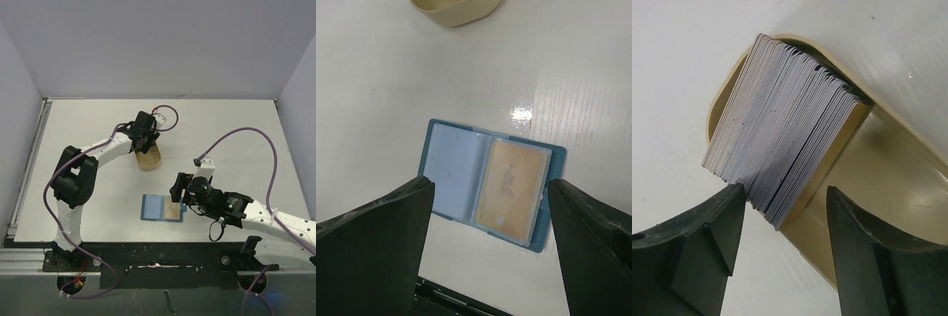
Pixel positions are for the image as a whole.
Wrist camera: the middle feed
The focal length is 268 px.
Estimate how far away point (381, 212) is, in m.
0.09
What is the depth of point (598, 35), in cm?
24.5
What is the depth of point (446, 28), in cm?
30.7
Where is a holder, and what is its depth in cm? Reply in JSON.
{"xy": [452, 170], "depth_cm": 29.4}
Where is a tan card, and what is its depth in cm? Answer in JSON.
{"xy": [513, 186], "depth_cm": 26.4}
